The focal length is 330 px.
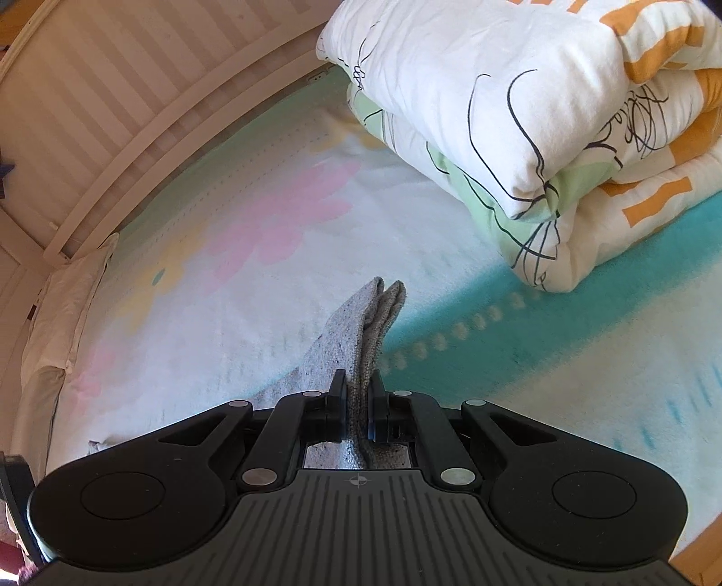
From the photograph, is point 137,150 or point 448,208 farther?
point 137,150

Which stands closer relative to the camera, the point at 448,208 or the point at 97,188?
the point at 448,208

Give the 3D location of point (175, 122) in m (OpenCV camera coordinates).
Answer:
(-0.669, -0.629, 0.977)

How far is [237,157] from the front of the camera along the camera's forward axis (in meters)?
0.881

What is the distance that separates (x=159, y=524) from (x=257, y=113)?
49.09 inches

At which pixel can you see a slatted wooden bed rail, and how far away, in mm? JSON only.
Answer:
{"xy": [135, 90], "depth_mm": 840}

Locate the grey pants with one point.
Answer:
[361,324]

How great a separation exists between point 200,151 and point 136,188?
31.1 centimetres

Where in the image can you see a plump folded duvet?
(518,113)

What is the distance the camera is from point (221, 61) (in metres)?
0.880

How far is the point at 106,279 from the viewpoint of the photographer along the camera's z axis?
3.175ft

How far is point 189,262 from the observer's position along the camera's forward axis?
63.4 cm

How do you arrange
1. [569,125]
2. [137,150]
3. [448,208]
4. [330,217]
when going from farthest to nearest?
[137,150], [330,217], [448,208], [569,125]

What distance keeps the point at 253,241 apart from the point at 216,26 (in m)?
0.902

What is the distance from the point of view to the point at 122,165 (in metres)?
0.987

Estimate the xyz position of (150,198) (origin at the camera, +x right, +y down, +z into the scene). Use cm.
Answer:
(-84.2, -38.8, 112.9)

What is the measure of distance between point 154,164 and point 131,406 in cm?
100.0

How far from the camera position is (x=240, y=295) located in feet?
1.536

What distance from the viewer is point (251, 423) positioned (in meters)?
0.081

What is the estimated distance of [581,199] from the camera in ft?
0.781
